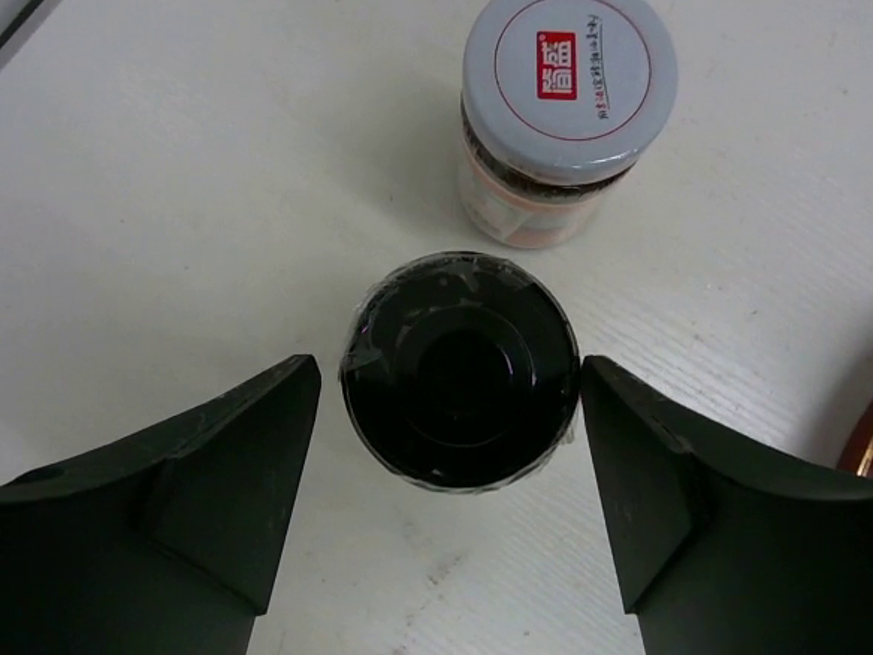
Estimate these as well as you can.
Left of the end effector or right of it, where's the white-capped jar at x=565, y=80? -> Right
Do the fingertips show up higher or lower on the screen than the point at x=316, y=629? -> Higher
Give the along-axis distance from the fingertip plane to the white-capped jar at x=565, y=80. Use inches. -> 2.7 inches
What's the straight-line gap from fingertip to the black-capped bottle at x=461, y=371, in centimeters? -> 2.0 centimeters
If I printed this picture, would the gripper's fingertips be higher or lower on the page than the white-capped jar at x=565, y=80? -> Lower
